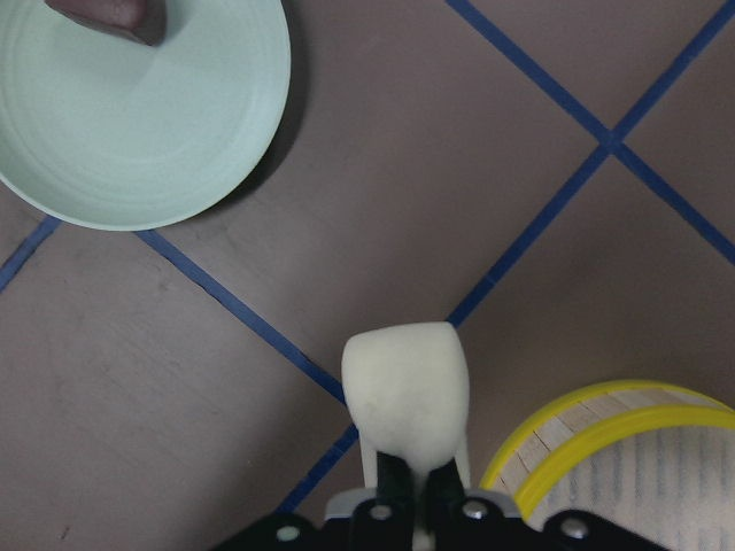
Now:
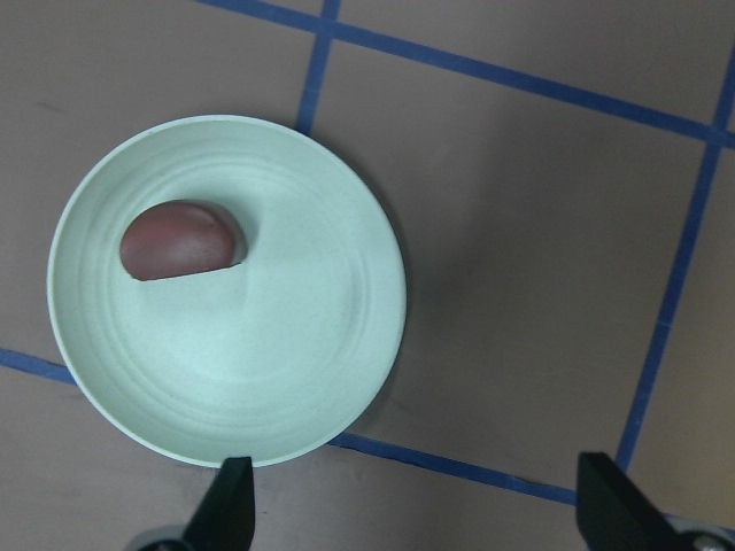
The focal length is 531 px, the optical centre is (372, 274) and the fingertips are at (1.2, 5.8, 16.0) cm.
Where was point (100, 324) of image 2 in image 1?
[2, 43]
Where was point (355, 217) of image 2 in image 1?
[269, 55]
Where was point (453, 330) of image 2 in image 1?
[307, 196]
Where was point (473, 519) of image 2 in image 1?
[248, 373]
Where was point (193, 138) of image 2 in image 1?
out of view
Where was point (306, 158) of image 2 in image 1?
out of view
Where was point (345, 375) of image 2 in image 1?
[192, 189]
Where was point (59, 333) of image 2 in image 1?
out of view
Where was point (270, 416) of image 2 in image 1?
[110, 194]
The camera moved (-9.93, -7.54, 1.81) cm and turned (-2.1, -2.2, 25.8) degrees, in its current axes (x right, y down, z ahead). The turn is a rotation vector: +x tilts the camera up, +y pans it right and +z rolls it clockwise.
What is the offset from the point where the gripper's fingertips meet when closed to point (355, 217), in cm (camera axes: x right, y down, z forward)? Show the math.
In image 1: (269, 55)
Lens distortion: small
Corrected for the turn = (269, 55) rotated by (2.1, 2.2, -25.8) degrees = (199, 98)
Shift in x = 199 - 355 = -156 px
Pixels from centre = 199 - 372 = -173 px
Depth = (focal length * move right - pixels from centre * move ahead) / shift = (531 * (-9.93) - (-173) * 1.81) / (-156) = (-5272.83 - (-313.13)) / (-156) = -4959.7 / (-156) = 31.8 cm
Right of the camera = (x - centre x) * depth / focal length = (355 - 372) * 31.8 / 531 = -1.0 cm
Down from the camera = (y - centre y) * depth / focal length = (217 - 274) * 31.8 / 531 = -3.4 cm
From the fingertips = (right, down, depth) - fingertips = (-1.0, -3.4, 31.8) - (1.2, 5.8, 16.0) = (-2.2, -9.2, 15.8) cm
Is that point where the fingertips would close? no
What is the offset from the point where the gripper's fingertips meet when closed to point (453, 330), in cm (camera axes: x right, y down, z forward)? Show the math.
In image 1: (307, 196)
Lens distortion: small
Corrected for the turn = (307, 196) rotated by (2.1, 2.2, -25.8) degrees = (295, 209)
Shift in x = 295 - 453 = -158 px
Pixels from centre = 295 - 372 = -77 px
Depth = (focal length * move right - pixels from centre * move ahead) / shift = (531 * (-9.93) - (-77) * 1.81) / (-158) = (-5272.83 - (-139.37)) / (-158) = -5133.46 / (-158) = 32.5 cm
Right of the camera = (x - centre x) * depth / focal length = (453 - 372) * 32.5 / 531 = 5.0 cm
Down from the camera = (y - centre y) * depth / focal length = (330 - 274) * 32.5 / 531 = 3.4 cm
From the fingertips = (right, down, depth) - fingertips = (5.0, 3.4, 32.5) - (1.2, 5.8, 16.0) = (3.8, -2.4, 16.5) cm
Is that point where the fingertips would close? no
